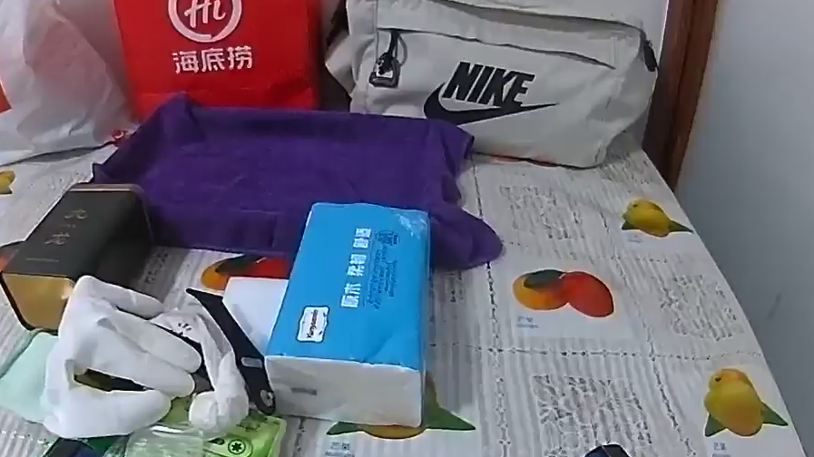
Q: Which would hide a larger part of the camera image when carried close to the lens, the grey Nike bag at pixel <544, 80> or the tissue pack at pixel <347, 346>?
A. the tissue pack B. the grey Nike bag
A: B
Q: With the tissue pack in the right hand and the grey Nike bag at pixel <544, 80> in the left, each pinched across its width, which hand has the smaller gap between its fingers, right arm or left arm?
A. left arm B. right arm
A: B
